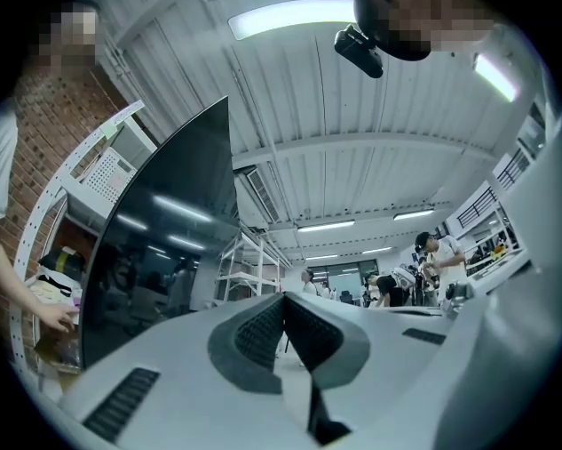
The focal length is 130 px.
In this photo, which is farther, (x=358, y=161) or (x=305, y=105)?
(x=358, y=161)

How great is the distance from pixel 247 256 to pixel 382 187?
2.892 metres

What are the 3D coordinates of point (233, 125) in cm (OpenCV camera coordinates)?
(-57.0, -118.0, 133.2)

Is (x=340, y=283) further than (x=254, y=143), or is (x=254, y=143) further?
(x=340, y=283)

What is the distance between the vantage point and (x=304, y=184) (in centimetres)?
219.2

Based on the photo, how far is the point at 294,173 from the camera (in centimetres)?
199.8

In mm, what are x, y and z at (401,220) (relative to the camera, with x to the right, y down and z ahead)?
(3587, -142, 3194)

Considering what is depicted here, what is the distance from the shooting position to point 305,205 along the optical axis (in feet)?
8.874

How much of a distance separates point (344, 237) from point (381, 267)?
7.842ft

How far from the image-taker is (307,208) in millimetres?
2790

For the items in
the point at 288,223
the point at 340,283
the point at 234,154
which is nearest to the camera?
the point at 234,154

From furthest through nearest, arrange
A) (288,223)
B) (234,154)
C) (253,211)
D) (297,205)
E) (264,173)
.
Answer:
(288,223) > (297,205) > (253,211) > (264,173) > (234,154)

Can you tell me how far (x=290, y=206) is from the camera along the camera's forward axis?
8.987 ft

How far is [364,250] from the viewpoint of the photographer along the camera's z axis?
4573 millimetres

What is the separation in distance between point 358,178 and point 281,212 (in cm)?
166.7

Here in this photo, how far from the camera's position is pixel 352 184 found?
2.154 metres

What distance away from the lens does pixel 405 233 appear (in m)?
4.054

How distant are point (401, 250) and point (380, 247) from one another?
1.374 m

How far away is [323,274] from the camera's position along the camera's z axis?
4783mm

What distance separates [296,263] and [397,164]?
4047 mm

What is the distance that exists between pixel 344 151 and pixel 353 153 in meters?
0.146

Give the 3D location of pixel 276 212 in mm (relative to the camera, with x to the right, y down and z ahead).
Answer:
(-85, -230, 2548)

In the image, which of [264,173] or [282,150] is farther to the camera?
[264,173]
